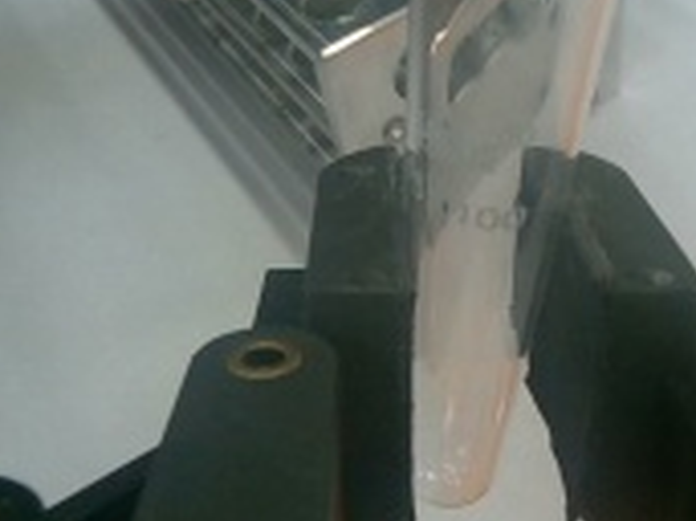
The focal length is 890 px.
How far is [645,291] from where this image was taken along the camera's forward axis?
75mm

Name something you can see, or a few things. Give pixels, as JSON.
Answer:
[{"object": "clear glass test tube", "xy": [498, 111]}]

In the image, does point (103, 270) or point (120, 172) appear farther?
point (120, 172)

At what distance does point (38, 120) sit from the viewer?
0.34 metres

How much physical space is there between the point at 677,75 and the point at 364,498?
25.1 centimetres

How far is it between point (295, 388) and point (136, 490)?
1.6 centimetres

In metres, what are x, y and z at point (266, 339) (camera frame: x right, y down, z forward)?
(-0.007, 0.007, 0.077)

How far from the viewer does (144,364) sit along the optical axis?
10.25 inches

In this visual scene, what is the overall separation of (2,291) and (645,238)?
0.813 feet

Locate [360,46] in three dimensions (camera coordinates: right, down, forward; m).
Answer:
(0.003, -0.054, 0.220)

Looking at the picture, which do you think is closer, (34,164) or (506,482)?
(506,482)

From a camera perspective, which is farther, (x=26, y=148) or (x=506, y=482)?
(x=26, y=148)

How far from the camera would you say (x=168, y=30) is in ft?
1.18

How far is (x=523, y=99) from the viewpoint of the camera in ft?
0.24

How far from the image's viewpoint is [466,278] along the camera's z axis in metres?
0.09

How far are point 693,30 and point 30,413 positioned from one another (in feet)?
0.82

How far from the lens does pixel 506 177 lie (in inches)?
3.08

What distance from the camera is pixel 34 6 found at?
15.18 inches
